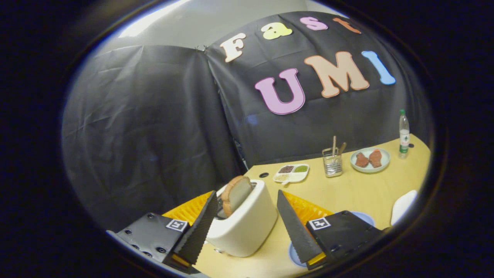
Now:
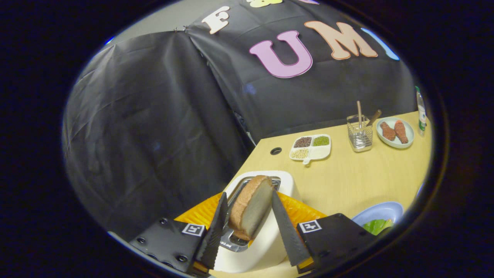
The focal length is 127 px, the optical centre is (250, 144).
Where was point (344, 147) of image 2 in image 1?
[319, 174]
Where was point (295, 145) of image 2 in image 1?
[280, 171]
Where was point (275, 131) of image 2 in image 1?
[266, 160]
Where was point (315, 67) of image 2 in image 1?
[307, 105]
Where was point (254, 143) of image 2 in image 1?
[248, 168]
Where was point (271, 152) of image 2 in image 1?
[260, 175]
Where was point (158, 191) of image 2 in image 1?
[158, 191]
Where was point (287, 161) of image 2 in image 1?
[271, 182]
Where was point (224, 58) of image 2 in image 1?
[233, 90]
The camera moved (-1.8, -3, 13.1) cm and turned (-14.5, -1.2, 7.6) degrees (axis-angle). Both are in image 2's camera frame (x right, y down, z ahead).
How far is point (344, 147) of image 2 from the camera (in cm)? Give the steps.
Match in image 1: (319, 174)
Lens distortion: too large to triangulate
Depth by eye ≈ 37.9 cm
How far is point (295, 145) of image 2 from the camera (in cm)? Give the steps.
Match in image 1: (280, 171)
Lens distortion: too large to triangulate
Depth by eye ≈ 52.5 cm
